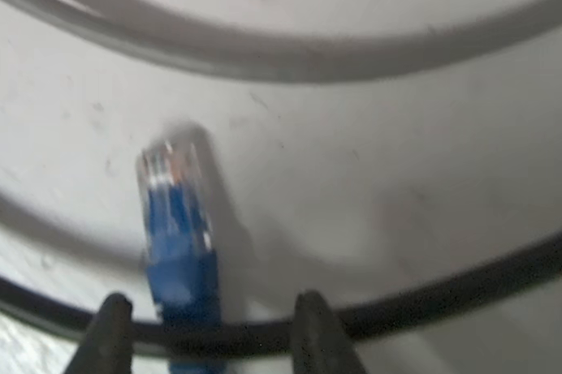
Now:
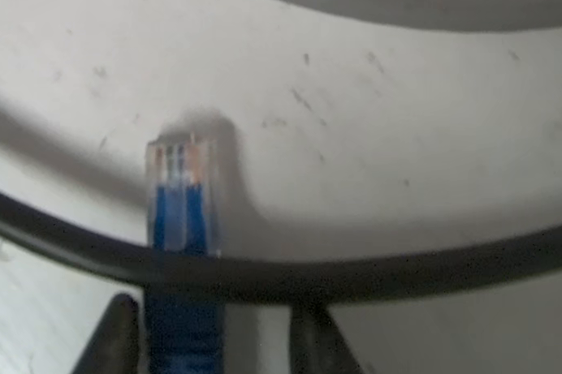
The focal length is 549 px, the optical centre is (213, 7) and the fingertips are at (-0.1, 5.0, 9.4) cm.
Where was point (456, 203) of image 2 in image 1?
[399, 164]
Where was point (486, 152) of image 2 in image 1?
[419, 117]
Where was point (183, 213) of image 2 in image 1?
[168, 210]
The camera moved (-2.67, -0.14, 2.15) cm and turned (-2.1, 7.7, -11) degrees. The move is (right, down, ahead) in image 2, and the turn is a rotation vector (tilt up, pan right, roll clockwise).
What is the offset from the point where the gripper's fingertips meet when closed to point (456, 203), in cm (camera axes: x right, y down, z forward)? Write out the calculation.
Same point in image 1: (399, 164)
Lens distortion: small
Without the rotation = (399, 164) rotated by (2.1, -7.7, 11) degrees = (289, 162)
Shift in x = 289 − 456 = -167 px
Pixels from centre = 289 − 213 = 76 px
Depth = (focal length × move right − pixels from centre × move ahead) / shift = (549 × (-2.67) − 76 × 2.15) / (-167) = (-1465.83 − 163.4) / (-167) = -1629.23 / (-167) = 9.8 cm
Right of the camera ≈ 4.3 cm
Down from the camera ≈ 3.3 cm
From the fingertips = (right, down, depth) − fingertips = (4.3, 3.3, 9.8) − (-0.1, 5.0, 9.4) = (4.4, -1.7, 0.4) cm
Between the fingers? maybe
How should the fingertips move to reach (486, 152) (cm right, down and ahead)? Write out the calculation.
Same point in image 1: (419, 117)
Lens distortion: small
Without the rotation = (419, 117) rotated by (2.1, -7.7, 11) degrees = (316, 121)
Shift in x = 316 − 486 = -170 px
Pixels from centre = 316 − 213 = 103 px
Depth = (focal length × move right − pixels from centre × move ahead) / shift = (549 × (-2.67) − 103 × 2.15) / (-170) = (-1465.83 − 221.45) / (-170) = -1687.28 / (-170) = 9.9 cm
Right of the camera = (x − centre x) × depth / focal length = (486 − 213) × 9.9 / 549 = 4.9 cm
Down from the camera = (y − centre y) × depth / focal length = (152 − 7) × 9.9 / 549 = 2.6 cm
From the fingertips = (right, down, depth) − fingertips = (4.9, 2.6, 9.9) − (-0.1, 5.0, 9.4) = (5.0, -2.4, 0.5) cm
Between the fingers? no
